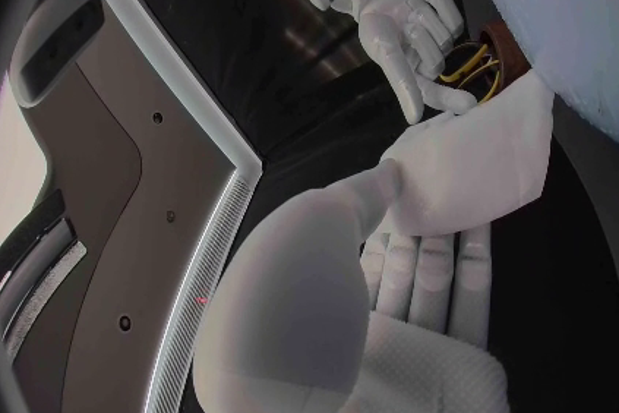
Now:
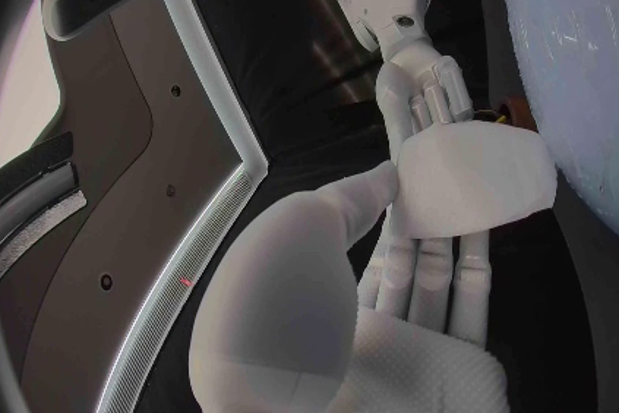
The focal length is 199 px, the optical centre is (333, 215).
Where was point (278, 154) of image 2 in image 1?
[270, 150]
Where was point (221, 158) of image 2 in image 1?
[214, 170]
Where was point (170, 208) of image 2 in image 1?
[173, 233]
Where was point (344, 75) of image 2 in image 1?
[321, 52]
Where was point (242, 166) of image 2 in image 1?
[236, 172]
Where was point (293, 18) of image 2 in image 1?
[259, 11]
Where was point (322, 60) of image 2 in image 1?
[296, 44]
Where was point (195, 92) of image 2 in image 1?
[177, 114]
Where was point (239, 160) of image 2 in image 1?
[232, 167]
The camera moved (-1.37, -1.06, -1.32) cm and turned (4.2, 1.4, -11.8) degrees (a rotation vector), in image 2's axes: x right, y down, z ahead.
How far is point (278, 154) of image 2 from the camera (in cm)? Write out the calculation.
Match in image 1: (270, 150)
Lens distortion: too large to triangulate
Depth ≈ 160.0 cm
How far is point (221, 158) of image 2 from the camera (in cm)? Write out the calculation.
Match in image 1: (214, 170)
Lens distortion: too large to triangulate
Depth ≈ 129.0 cm
